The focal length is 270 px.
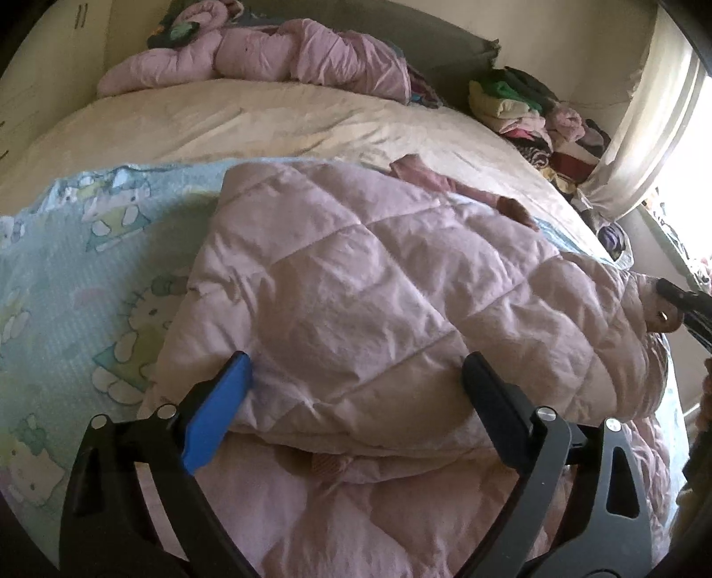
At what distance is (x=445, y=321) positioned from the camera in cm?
12.1

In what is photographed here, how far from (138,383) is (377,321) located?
15.0cm

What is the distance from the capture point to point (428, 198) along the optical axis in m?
0.180

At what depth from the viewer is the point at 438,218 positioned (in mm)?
167

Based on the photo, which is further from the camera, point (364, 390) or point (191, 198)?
point (191, 198)

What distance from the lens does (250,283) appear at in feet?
0.390

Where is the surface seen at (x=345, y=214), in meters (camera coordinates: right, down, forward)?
(-0.006, -0.040, 0.151)

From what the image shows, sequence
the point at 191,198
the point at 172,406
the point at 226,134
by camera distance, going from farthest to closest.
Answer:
the point at 226,134
the point at 191,198
the point at 172,406

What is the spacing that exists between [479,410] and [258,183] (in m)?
0.174

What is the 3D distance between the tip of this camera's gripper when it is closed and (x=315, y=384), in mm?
36

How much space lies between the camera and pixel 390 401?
96mm

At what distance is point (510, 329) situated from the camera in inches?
4.77

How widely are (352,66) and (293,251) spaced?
1.026 m

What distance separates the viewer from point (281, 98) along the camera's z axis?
0.603 meters

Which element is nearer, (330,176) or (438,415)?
(438,415)

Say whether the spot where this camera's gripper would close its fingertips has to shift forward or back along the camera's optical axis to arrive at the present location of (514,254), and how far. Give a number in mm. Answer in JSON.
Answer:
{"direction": "forward", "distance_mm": 30}

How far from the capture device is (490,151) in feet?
2.500

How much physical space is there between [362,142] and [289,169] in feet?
1.069

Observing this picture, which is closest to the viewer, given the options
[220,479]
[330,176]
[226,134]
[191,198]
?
[220,479]

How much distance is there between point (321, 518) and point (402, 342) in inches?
3.51

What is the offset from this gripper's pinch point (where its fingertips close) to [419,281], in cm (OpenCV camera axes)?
(3.2, -3.6, 0.2)

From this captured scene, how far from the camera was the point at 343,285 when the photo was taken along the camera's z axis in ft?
0.402

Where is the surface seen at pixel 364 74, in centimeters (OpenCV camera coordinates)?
(3.2, -78.9, 80.2)

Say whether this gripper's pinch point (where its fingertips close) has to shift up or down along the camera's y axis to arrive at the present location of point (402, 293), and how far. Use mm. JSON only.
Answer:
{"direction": "up", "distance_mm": 31}

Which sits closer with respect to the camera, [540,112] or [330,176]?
[330,176]

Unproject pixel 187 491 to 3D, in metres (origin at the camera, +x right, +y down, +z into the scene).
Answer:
(-0.036, 0.044, 0.037)

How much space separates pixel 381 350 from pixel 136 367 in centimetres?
15.3
